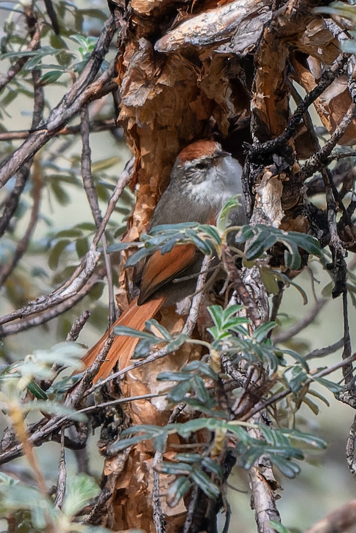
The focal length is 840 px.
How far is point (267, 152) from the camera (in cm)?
35.4
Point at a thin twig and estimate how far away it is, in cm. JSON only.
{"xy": [95, 203], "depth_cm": 47.4}
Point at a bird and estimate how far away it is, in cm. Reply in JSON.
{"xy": [176, 205], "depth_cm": 45.8}
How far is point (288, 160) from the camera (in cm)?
35.2
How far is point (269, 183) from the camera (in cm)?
35.3
